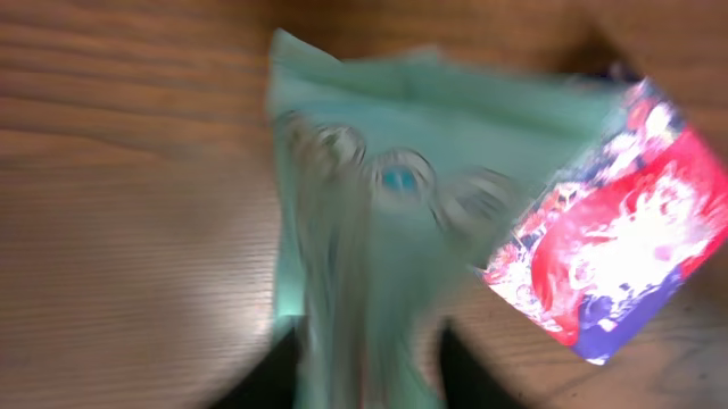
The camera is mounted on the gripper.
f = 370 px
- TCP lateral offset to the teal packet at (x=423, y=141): right by 3.0 cm
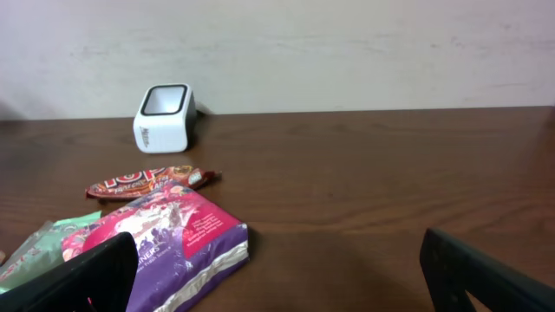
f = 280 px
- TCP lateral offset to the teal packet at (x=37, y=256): left by 21.6 cm
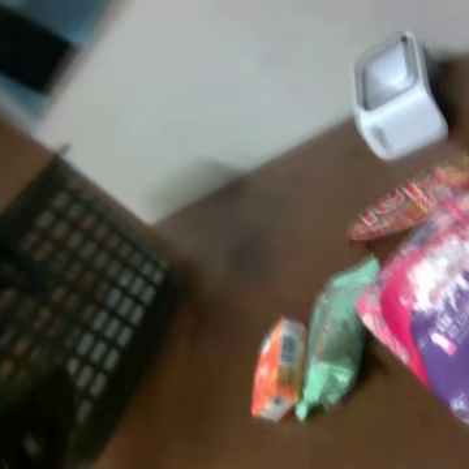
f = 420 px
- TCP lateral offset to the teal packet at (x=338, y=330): right by 4.5 cm
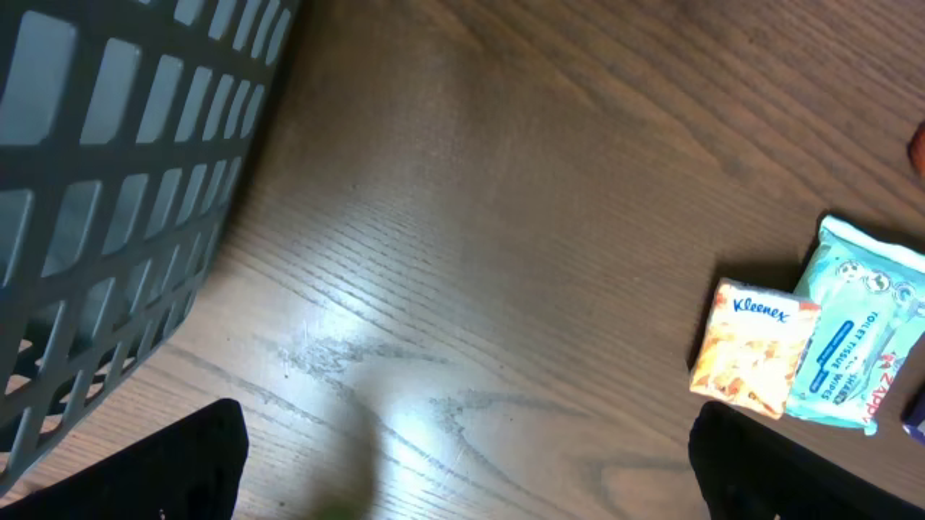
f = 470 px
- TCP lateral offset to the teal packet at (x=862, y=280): right by 23.7 cm
